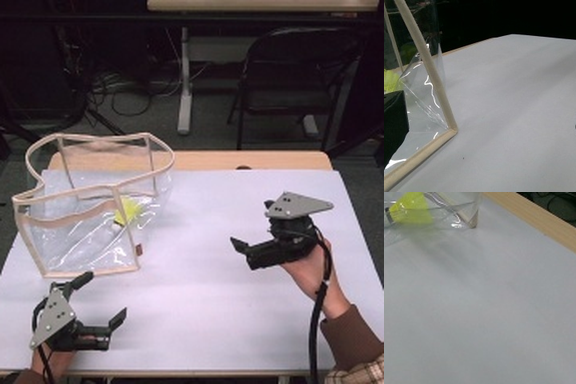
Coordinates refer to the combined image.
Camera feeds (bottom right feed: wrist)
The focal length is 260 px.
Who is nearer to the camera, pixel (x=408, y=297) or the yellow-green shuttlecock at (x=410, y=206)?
Pixel (x=408, y=297) is closer to the camera.
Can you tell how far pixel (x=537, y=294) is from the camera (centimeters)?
The camera is 34.5 centimeters from pixel (x=537, y=294).
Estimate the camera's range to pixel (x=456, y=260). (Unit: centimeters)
36.2 centimeters from the camera.
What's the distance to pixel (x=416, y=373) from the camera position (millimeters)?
Somewhere near 254 millimeters.
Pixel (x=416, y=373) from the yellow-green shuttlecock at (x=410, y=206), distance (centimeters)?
Just about 22.7 centimeters.
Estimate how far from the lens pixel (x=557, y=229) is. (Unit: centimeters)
Its depth is about 48.3 centimeters.
